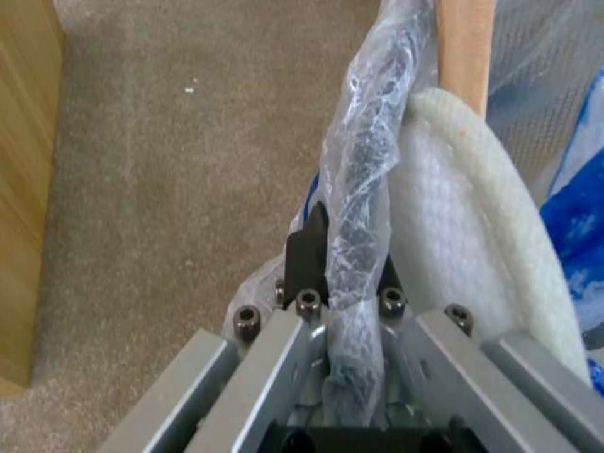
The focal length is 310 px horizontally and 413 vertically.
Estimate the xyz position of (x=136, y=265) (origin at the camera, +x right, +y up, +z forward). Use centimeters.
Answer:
(-18.1, -3.0, 33.6)

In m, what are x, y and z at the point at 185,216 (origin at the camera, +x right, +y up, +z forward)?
(-0.140, 0.011, 0.372)

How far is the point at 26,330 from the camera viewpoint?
27.4cm

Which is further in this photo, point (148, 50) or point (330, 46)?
point (330, 46)

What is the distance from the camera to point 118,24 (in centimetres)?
48.6

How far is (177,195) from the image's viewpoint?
38.1 cm

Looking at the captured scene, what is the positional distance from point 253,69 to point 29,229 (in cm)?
34.0

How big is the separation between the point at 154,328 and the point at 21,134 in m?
0.194

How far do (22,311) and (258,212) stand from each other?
240mm

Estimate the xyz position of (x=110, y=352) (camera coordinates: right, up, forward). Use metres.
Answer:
(-0.186, -0.090, 0.296)

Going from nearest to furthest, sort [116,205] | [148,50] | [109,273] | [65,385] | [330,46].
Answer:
1. [65,385]
2. [109,273]
3. [116,205]
4. [148,50]
5. [330,46]

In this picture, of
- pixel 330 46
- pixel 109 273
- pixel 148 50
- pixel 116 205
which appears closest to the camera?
pixel 109 273

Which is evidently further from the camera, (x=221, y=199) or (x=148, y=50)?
(x=148, y=50)

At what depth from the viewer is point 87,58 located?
1.453ft

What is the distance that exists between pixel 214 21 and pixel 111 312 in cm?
40.7

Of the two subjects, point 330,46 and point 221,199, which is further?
point 330,46

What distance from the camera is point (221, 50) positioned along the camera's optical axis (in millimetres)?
509

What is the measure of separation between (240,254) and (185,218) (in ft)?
0.244

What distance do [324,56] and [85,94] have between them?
0.373 metres

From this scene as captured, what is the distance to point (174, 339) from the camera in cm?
31.3

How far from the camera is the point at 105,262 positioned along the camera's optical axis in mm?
330

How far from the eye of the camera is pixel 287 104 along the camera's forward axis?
19.06 inches

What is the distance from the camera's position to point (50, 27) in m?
0.404
